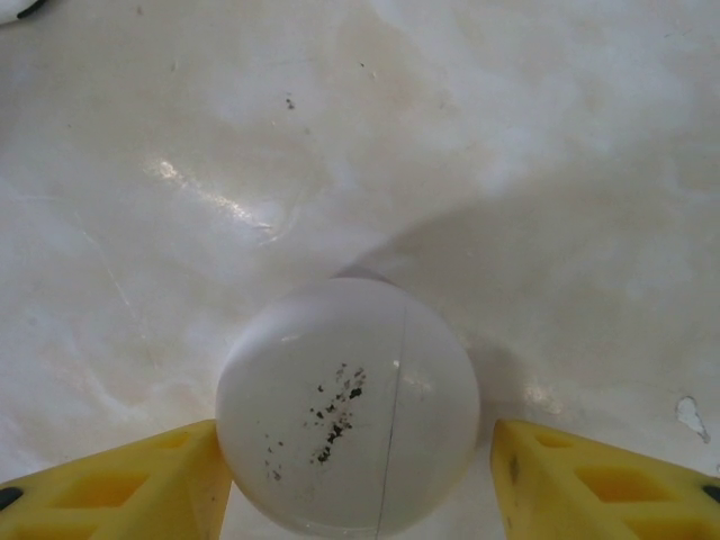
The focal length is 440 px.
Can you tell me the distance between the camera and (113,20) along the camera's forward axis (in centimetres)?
9.1

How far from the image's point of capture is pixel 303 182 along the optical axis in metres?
0.094

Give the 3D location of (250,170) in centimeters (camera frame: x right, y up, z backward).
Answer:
(-2.3, 2.2, -9.4)

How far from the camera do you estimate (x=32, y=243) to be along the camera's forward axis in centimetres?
9.1

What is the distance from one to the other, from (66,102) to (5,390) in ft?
0.202

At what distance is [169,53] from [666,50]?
109 millimetres

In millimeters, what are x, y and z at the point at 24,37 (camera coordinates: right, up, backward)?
(-69, 49, -90)

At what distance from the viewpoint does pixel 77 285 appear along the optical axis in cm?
9.2

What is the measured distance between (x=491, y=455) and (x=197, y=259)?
2.95 inches

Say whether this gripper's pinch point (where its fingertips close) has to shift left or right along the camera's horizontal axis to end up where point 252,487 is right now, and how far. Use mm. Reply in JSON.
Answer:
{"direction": "left", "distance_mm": 21}

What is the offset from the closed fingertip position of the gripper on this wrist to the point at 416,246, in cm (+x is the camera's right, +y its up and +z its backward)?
(1.2, 4.1, -0.3)

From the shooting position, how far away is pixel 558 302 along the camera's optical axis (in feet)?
0.323

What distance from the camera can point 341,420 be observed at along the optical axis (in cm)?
8.0

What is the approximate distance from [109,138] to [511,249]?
0.291 ft

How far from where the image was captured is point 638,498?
0.069 m

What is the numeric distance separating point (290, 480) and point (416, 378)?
3.0 centimetres

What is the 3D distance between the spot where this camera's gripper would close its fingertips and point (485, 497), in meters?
0.032

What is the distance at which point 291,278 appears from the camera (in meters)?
0.095

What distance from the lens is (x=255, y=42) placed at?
93 mm

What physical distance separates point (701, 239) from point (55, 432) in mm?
148

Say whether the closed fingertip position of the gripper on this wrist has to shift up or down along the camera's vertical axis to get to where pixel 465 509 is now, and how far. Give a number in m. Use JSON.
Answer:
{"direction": "down", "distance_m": 0.017}

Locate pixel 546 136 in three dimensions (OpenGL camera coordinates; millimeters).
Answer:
(41, 30, -97)
